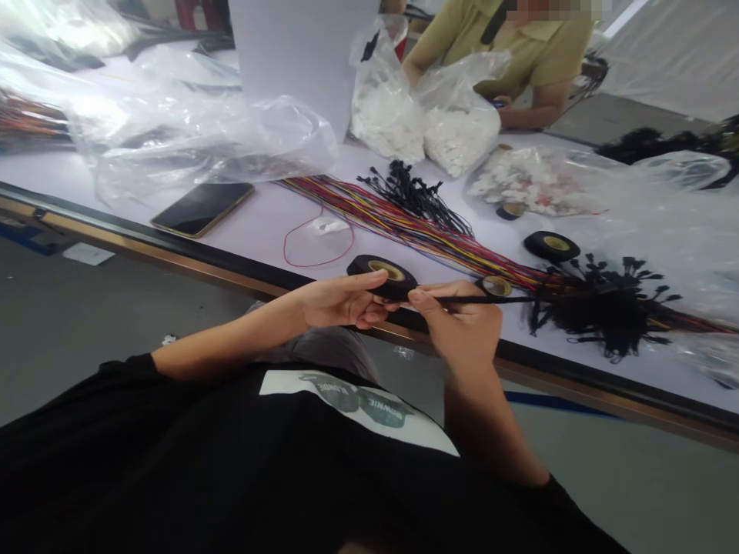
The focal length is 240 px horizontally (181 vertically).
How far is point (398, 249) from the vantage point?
1.283ft

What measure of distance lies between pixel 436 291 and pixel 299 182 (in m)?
0.360

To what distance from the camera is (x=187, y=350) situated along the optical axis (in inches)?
8.29

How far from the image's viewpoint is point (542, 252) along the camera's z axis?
0.490m

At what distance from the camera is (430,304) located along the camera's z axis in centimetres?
22.3

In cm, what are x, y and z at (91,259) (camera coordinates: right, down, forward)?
(-118.8, -9.6, 84.5)

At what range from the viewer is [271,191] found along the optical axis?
15.54 inches

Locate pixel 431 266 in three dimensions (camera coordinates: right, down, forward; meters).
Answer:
(0.089, -0.021, 0.389)

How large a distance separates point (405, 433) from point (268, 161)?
0.502m

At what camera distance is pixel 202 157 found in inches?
13.74

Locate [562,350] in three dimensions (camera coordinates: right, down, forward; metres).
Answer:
(0.247, 0.127, 0.375)

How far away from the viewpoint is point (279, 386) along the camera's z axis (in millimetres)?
181

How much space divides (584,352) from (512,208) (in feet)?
1.102

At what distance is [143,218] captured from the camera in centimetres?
28.6

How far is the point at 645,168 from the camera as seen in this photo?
0.488m
